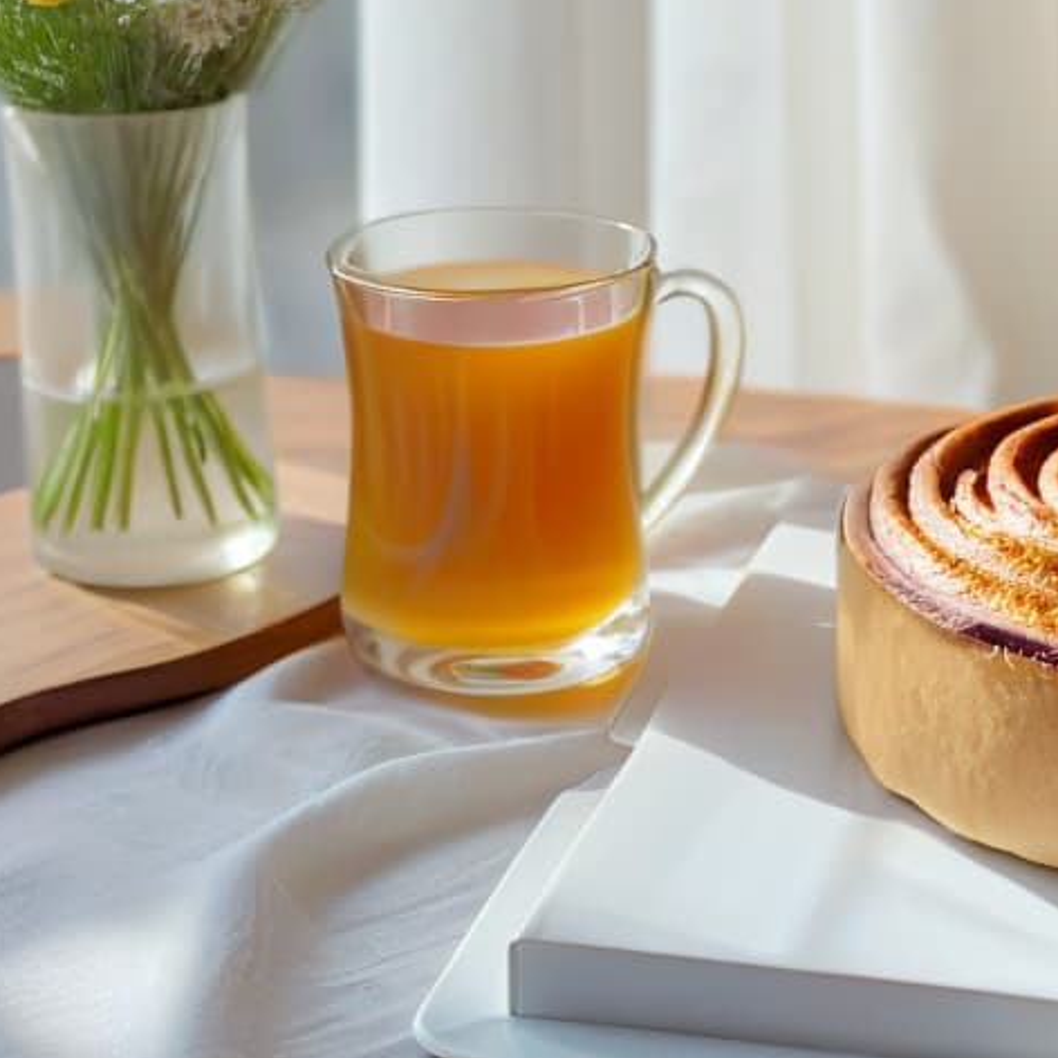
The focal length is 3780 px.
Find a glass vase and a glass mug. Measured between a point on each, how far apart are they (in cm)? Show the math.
Glass vase: pixel (142, 346), depth: about 99.2 cm
Glass mug: pixel (507, 444), depth: about 93.6 cm
Offset in the image plane: about 10.4 cm
Depth offset = 99.2 - 93.6 = 5.6 cm
Distance = sqrt(offset in the image plane^2 + depth offset^2) = sqrt(10.4^2 + 5.6^2) = 11.8 cm
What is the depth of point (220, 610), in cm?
98.8
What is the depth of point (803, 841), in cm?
84.5
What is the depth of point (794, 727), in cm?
89.7
